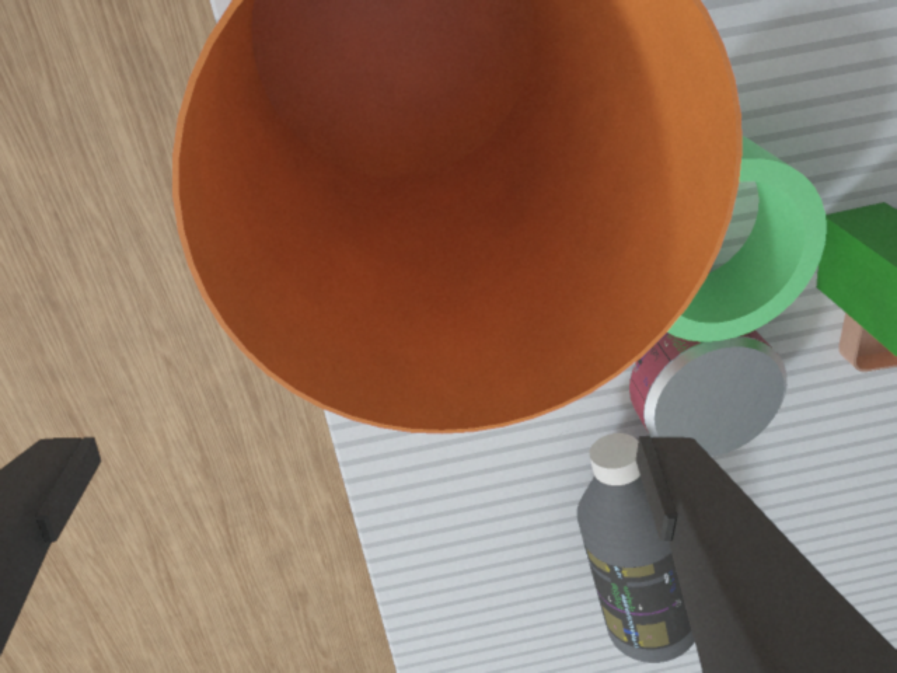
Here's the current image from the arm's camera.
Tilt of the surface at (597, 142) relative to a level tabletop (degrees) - 89 deg
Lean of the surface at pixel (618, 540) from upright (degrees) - 49 deg
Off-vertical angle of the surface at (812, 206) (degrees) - 90 deg
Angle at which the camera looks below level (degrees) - 58 deg
